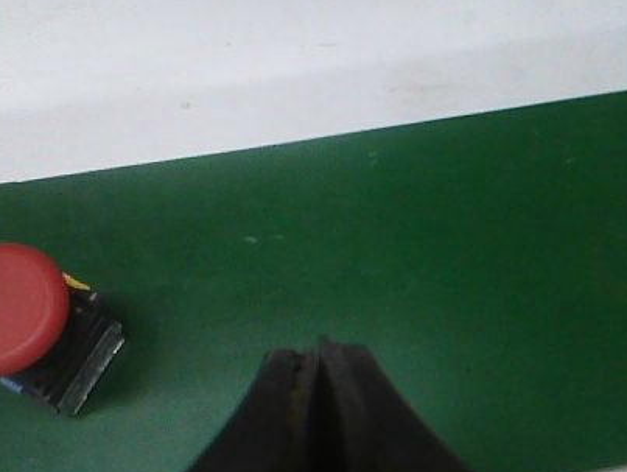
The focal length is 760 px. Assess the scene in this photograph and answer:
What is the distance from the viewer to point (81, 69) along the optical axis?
0.398m

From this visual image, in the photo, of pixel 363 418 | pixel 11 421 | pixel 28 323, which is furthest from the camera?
pixel 11 421

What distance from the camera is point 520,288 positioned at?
0.954 ft

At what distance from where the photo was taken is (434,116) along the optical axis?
393 millimetres

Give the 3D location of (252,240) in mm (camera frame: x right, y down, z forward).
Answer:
(-24, 2, 296)

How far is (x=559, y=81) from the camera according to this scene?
402mm

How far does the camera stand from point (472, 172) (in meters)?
0.306

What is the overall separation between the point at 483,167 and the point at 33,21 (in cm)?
25.5

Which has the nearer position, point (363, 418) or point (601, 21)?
point (363, 418)

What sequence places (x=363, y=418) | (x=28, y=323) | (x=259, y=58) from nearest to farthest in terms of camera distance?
1. (x=363, y=418)
2. (x=28, y=323)
3. (x=259, y=58)

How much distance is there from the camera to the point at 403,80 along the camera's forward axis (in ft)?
1.313

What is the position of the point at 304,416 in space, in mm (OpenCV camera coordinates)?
(-1, 23, 96)

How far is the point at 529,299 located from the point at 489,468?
2.51 inches

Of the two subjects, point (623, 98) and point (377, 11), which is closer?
point (623, 98)

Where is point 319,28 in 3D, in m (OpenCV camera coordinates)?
(0.003, -0.112, 0.410)

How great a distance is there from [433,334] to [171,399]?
98mm

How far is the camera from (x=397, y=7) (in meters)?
0.416

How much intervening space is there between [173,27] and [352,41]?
96 millimetres

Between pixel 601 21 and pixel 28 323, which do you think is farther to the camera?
pixel 601 21

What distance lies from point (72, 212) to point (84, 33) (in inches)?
5.85

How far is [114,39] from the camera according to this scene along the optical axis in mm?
405

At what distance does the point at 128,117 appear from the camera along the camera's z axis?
15.30 inches

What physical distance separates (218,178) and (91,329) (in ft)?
0.266
